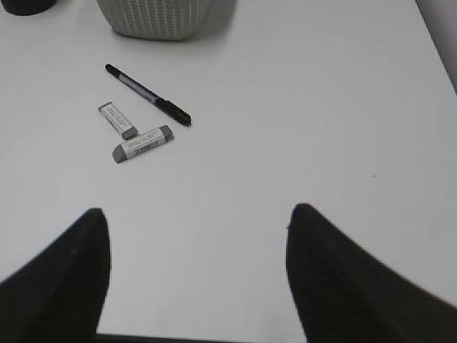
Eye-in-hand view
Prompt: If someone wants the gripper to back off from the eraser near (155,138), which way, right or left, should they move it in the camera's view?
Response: right

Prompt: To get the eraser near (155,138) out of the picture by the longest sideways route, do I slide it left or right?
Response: right

